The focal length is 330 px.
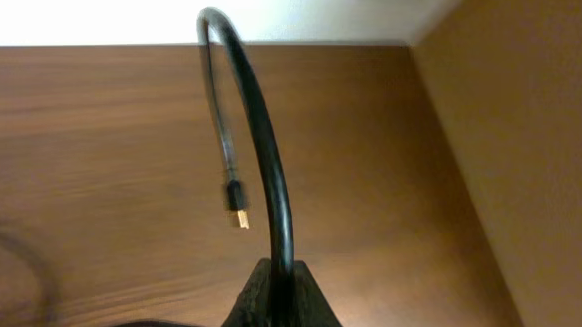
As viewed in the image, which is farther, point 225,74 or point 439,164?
point 439,164

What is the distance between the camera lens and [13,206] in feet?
1.37

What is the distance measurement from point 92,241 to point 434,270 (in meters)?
0.56

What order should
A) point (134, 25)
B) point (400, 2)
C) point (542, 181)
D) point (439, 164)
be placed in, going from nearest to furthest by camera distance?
1. point (134, 25)
2. point (542, 181)
3. point (400, 2)
4. point (439, 164)

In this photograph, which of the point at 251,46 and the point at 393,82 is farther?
the point at 393,82

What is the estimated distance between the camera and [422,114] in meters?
0.73

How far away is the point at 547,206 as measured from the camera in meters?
0.56

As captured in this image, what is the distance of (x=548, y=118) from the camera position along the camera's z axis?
0.54 meters

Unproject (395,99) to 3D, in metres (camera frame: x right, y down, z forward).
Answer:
(0.230, -0.141, 0.716)

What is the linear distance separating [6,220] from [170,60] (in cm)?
33.7

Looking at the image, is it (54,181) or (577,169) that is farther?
(577,169)

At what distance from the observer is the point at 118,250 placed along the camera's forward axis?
44.2cm

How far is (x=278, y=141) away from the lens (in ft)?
1.91

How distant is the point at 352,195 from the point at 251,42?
349mm

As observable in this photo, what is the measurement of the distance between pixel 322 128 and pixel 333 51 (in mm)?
195

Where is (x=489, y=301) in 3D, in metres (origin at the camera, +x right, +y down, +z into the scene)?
(0.372, 0.259, 0.617)

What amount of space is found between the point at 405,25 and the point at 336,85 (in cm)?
21.2

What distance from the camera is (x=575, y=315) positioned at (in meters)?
0.55

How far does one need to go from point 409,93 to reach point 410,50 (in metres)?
0.13

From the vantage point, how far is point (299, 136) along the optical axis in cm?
60.1

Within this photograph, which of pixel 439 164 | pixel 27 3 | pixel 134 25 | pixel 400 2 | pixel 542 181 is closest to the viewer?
pixel 27 3

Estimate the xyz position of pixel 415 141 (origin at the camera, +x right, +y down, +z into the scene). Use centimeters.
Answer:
(26.4, -4.7, 69.3)

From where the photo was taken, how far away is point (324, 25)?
0.63 m
